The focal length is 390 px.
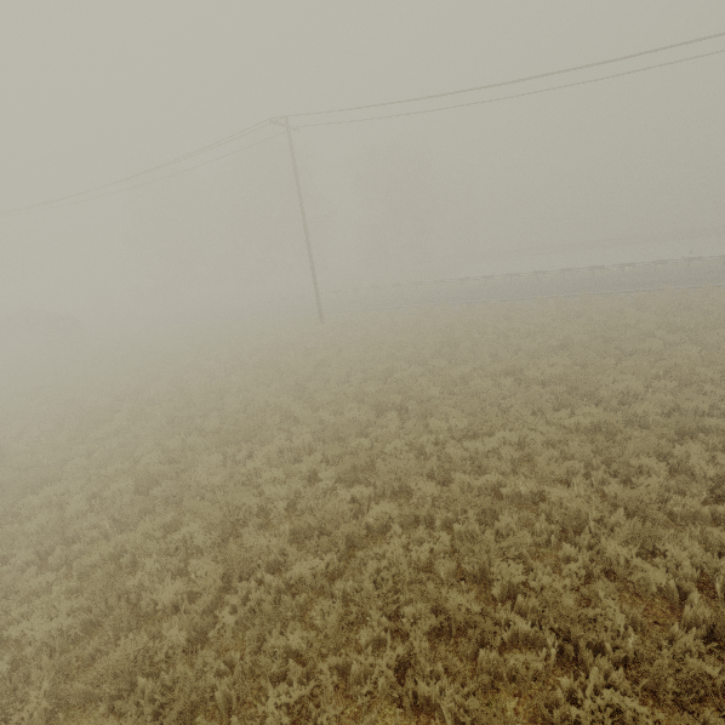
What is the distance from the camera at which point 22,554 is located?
7.55 meters

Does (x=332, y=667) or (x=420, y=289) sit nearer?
(x=332, y=667)

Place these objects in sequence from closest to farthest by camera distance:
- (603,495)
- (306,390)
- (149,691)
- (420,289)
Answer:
1. (149,691)
2. (603,495)
3. (306,390)
4. (420,289)

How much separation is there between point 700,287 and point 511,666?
25363mm

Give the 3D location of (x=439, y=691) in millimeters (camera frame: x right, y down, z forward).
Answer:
(879, 3757, 4446)

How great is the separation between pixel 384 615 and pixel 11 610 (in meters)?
5.91

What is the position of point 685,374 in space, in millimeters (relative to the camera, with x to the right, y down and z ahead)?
(8926, 315, 10638)

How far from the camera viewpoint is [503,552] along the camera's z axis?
248 inches

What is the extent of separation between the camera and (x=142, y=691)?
16.1ft

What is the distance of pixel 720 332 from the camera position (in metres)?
13.6

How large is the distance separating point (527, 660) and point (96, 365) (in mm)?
25185

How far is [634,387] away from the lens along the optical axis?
10.4 metres

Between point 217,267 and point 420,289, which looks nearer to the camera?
point 420,289

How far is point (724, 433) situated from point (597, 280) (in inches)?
855

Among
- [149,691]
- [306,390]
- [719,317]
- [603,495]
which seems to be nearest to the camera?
[149,691]

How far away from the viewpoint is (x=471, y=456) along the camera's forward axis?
889 cm

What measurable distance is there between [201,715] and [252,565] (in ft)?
6.36

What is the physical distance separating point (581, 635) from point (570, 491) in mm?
2700

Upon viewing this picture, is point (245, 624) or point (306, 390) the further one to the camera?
point (306, 390)

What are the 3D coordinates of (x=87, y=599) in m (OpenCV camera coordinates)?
(-4.35, 3.75, 6.21)

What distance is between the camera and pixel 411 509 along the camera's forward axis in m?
7.33
